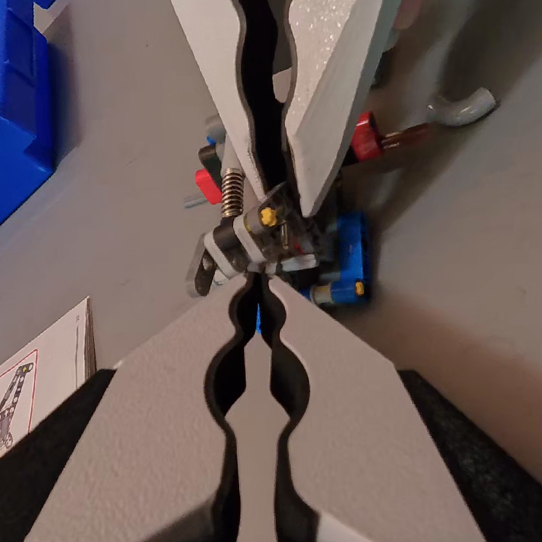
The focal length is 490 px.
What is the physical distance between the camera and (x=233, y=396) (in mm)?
107

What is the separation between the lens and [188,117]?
279 mm

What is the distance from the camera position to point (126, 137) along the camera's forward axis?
12.19 inches

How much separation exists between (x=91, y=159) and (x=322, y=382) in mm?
282

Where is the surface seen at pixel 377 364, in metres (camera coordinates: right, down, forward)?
(0.022, 0.020, 0.098)

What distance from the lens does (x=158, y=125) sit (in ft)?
0.965

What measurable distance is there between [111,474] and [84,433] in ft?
0.036

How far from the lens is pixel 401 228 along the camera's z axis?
0.562 ft

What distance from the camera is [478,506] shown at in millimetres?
67

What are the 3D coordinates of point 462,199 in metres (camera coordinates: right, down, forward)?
(0.062, -0.021, 0.164)

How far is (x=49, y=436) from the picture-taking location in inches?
3.07

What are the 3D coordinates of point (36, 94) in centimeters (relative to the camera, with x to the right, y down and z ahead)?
(-17.5, -12.6, 37.7)

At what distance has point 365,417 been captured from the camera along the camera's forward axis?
3.31 inches

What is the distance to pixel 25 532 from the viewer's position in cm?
6.2
